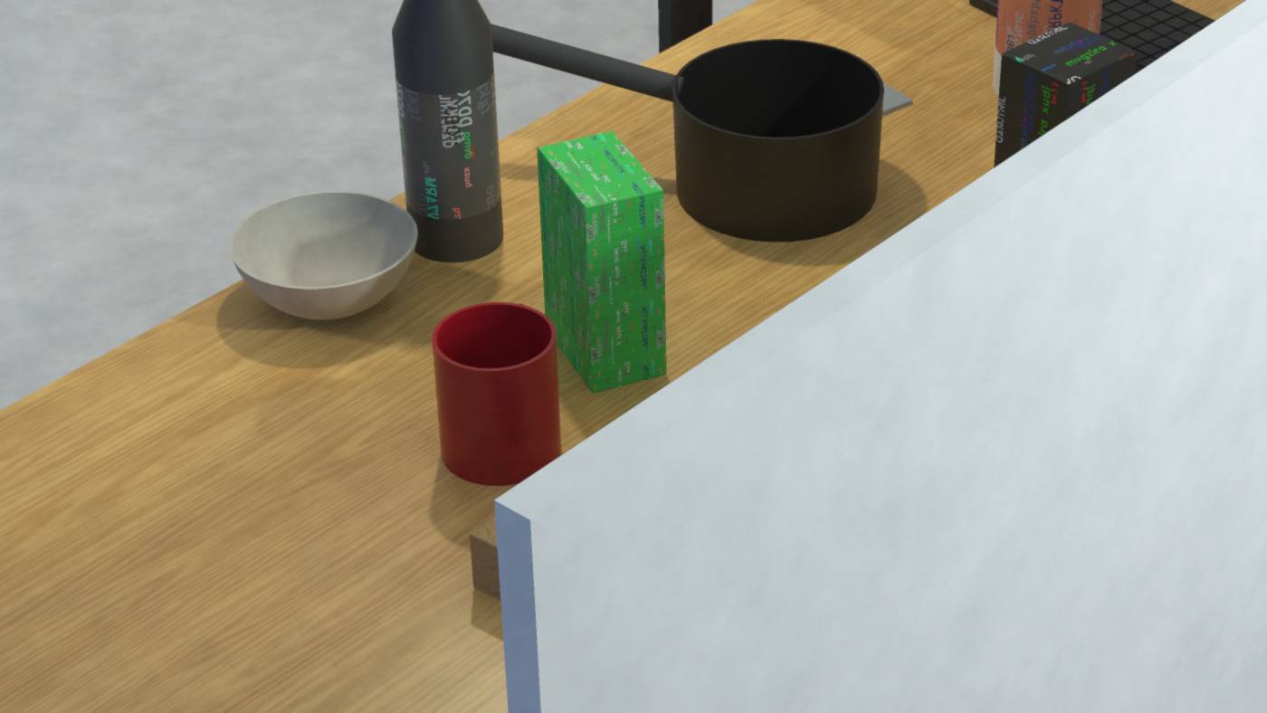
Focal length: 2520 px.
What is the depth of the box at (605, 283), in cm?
182.8
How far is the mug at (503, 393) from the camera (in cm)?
172.9
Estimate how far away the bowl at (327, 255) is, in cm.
200.8
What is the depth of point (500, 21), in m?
3.936
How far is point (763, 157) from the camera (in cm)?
196.3
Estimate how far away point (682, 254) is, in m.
1.995
